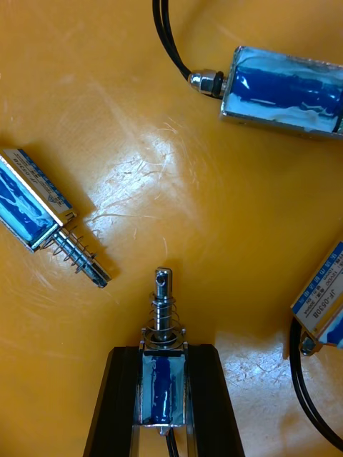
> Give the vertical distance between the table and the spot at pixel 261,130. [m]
0.000m.
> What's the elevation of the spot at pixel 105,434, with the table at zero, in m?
0.038m.
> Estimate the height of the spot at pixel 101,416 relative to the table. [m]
0.033m.
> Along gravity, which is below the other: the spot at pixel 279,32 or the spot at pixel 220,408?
The spot at pixel 279,32.
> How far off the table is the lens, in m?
0.089m.
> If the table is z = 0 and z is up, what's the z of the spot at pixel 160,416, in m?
0.018m.
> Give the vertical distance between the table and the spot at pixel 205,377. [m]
0.017m.
